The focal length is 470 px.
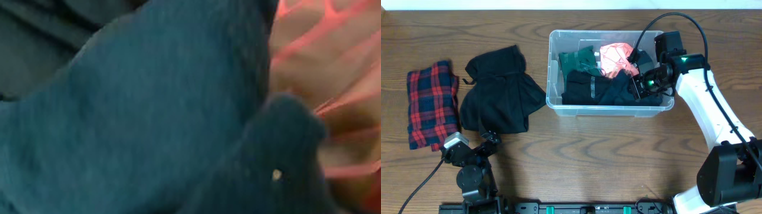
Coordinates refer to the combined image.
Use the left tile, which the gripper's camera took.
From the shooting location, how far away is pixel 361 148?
0.479 feet

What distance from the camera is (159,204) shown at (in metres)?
0.097

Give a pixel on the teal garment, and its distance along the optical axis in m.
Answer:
[170, 124], 0.097 m

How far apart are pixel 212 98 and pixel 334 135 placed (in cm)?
6.8

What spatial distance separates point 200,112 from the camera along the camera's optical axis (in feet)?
0.311

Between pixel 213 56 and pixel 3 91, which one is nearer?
pixel 213 56

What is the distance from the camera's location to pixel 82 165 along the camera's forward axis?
10.2 centimetres

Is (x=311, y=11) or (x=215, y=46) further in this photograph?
(x=311, y=11)

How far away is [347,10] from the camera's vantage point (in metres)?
0.152

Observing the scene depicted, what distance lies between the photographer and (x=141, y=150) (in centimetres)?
9.9

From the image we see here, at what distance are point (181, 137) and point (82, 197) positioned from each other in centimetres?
2.7

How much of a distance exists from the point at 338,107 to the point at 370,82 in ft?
0.037

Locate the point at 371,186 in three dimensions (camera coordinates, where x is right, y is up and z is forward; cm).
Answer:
(5.6, -2.5, 15.1)

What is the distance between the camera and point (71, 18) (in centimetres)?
16.4

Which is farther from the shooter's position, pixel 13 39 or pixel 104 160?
pixel 13 39

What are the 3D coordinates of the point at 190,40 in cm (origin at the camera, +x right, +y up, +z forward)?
(0.0, 1.3, 9.5)

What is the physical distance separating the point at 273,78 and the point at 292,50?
0.033 feet

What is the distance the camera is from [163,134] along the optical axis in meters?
0.097
